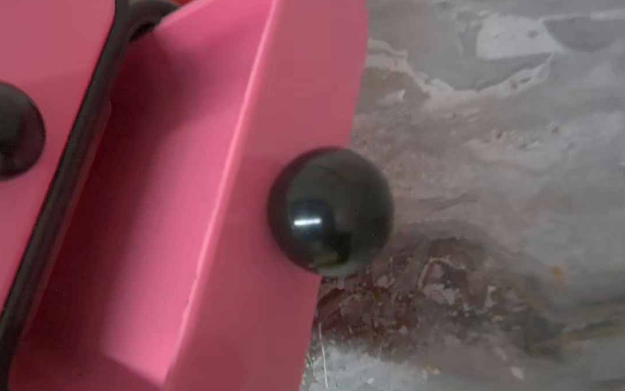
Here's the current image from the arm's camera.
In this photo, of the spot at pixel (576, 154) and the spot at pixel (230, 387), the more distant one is the spot at pixel (576, 154).
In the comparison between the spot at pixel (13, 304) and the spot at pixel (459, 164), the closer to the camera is the spot at pixel (13, 304).
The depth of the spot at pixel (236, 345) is 3.6 inches.
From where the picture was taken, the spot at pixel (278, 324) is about 4.0 inches away.
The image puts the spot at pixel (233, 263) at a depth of 3.6 inches.
